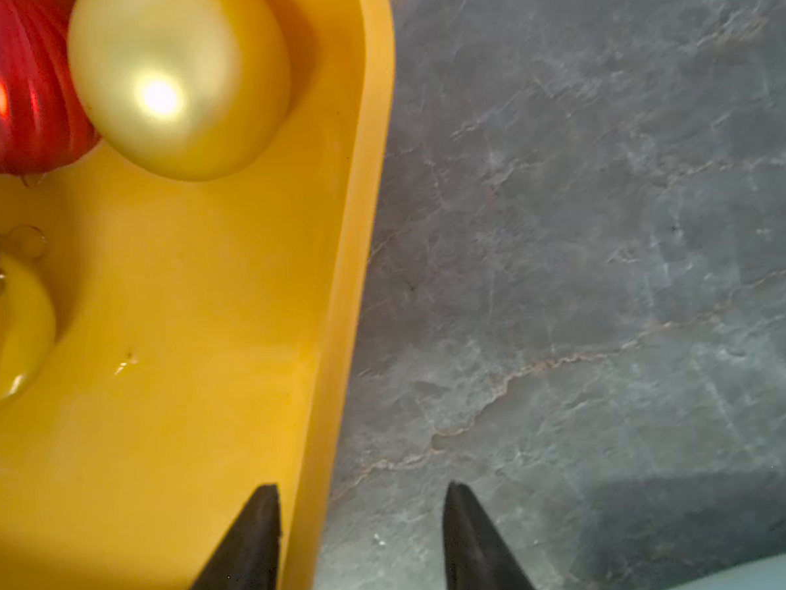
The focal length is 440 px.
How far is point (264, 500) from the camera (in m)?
0.086
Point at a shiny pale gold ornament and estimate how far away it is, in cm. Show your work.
Position in the image: (177, 41)
Edge pixels: (88, 115), (272, 13)
Apparent size = √((272 − 88)² + (115 − 13)²) = 210 px
Real size ≈ 5.1 cm
Distance from the camera = focal length × real size ÷ apparent size = 440 × 5.1 ÷ 210 = 10.7 cm
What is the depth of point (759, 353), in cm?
13.4
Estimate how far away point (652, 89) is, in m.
0.141
